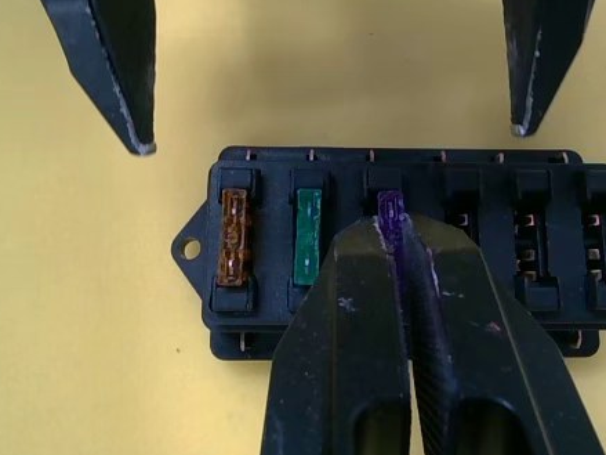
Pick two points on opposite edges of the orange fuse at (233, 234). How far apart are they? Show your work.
True size ≈ 2.0 cm
Edges: (232, 287), (234, 189)
Apparent size = sqrt((234 - 232)^2 + (287 - 189)^2) = 98 px
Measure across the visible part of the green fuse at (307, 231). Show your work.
True size ≈ 2.0 cm
Edges: (305, 285), (310, 189)
Apparent size = sqrt((310 - 305)^2 + (285 - 189)^2) = 96 px
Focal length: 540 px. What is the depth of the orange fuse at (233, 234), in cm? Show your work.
Depth = focal length * true size / apparent size = 540 * 2.0 / 98 = 11.0 cm
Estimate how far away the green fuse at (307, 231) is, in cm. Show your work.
Depth = focal length * true size / apparent size = 540 * 2.0 / 96 = 11.2 cm
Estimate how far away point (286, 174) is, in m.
0.118
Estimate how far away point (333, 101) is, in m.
0.140
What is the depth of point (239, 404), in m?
0.123
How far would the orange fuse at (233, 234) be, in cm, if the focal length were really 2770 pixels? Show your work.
Depth = focal length * true size / apparent size = 2770 * 2.0 / 98 = 56.5 cm
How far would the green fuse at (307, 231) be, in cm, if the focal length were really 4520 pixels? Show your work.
Depth = focal length * true size / apparent size = 4520 * 2.0 / 96 = 94.2 cm
